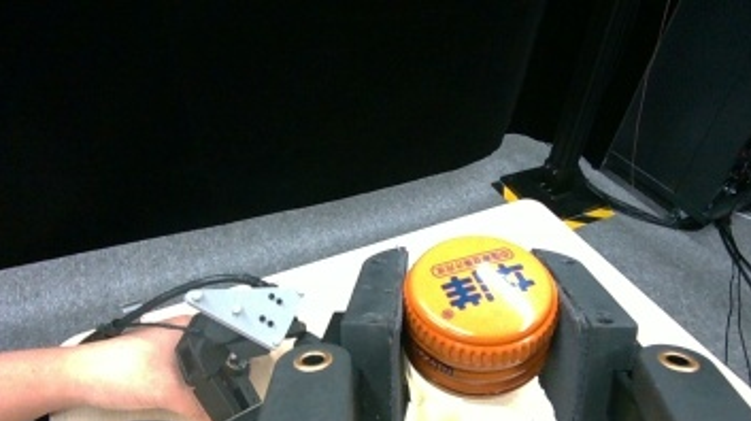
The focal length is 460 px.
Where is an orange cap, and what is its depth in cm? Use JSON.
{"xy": [481, 292], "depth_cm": 8.4}
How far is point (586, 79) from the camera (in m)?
1.44
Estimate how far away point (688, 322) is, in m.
1.36
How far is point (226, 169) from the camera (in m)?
1.25
